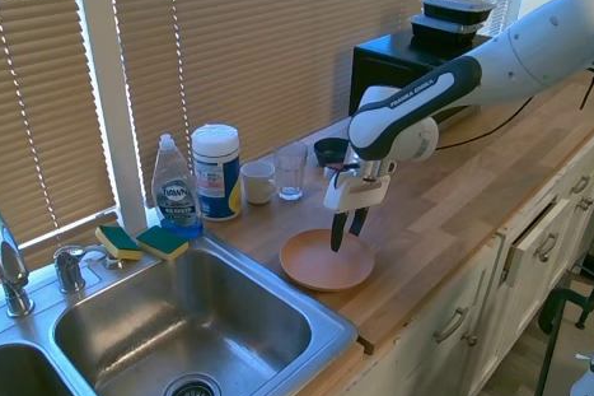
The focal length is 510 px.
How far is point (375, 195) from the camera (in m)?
1.10
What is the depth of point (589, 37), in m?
0.67
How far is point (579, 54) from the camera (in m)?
0.69
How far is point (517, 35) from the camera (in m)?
0.73
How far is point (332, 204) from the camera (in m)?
0.99
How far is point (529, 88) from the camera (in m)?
0.75
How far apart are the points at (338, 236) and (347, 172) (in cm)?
14.0
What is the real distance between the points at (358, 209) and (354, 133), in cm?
26.3
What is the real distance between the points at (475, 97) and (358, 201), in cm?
34.2
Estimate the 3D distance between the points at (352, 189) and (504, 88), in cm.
34.9
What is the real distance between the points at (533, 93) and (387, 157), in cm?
24.5
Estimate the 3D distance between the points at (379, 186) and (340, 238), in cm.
14.9
